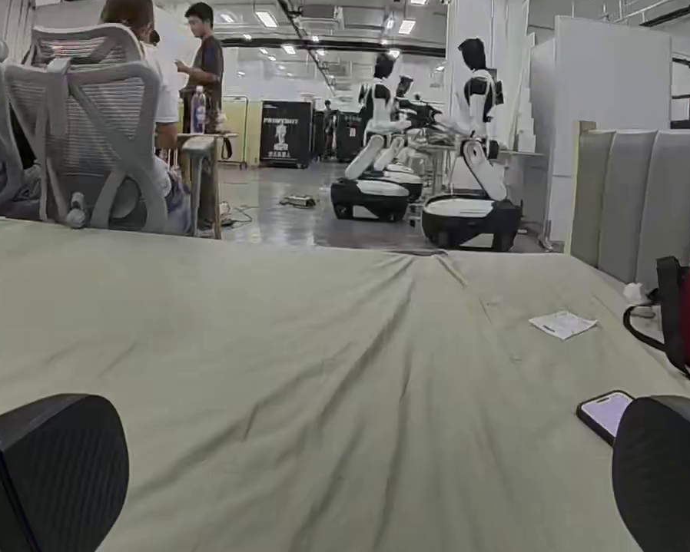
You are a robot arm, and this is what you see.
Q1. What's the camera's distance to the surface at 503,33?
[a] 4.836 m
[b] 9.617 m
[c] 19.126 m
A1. a

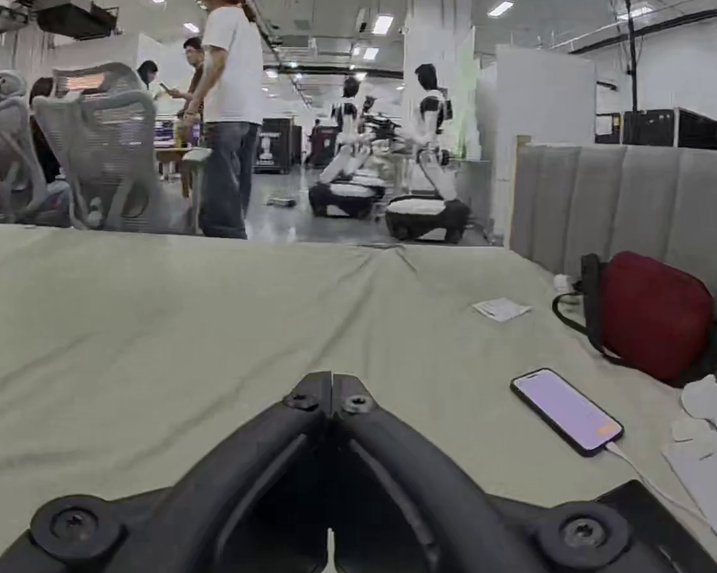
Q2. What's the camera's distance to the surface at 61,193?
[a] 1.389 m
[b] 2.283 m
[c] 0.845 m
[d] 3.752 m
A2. a

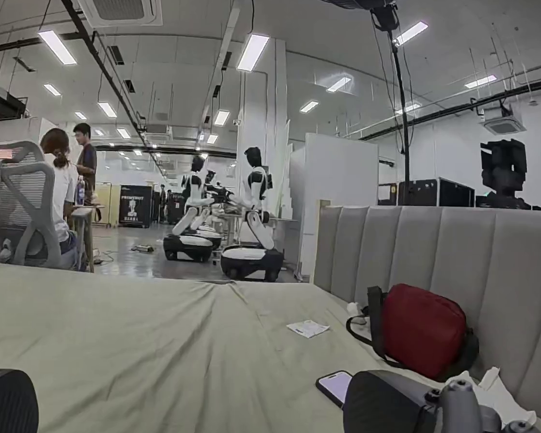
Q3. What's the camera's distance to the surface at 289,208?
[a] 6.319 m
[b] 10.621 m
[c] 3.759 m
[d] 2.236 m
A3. c

